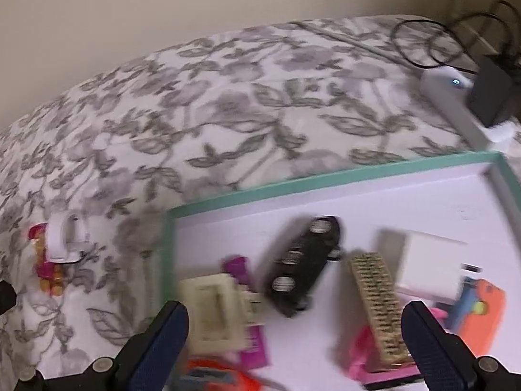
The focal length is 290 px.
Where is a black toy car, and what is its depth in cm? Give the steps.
Location: (295, 272)
Endpoints: (276, 308), (335, 217)
Apparent span = √((335 − 276)² + (308 − 217)²) = 108 px
True span ≈ 7.0 cm
Distance = focal length × true span ÷ apparent span = 290 × 7.0 ÷ 108 = 18.8 cm
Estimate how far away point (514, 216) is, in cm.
20.3
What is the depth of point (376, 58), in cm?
32.1
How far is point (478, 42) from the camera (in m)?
0.344
